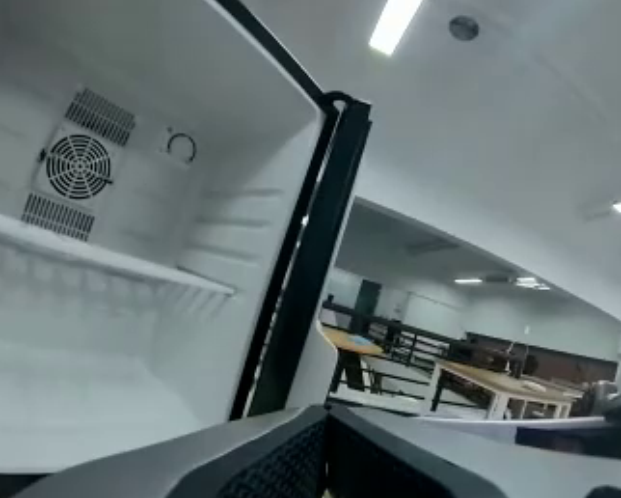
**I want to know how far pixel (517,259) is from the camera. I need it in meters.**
Looking through the camera, pixel (517,259) is about 3.333 m away.

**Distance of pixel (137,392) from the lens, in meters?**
Pixel (137,392) sits 0.328 m from the camera.

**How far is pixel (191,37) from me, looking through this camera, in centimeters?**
From where the picture was taken, pixel (191,37) is about 25.5 cm away.

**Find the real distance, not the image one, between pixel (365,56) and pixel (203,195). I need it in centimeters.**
The actual distance between pixel (365,56) and pixel (203,195) is close to 281.0 cm.

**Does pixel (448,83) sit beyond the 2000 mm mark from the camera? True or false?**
true

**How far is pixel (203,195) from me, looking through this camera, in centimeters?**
The camera sees pixel (203,195) at a depth of 43.9 cm.

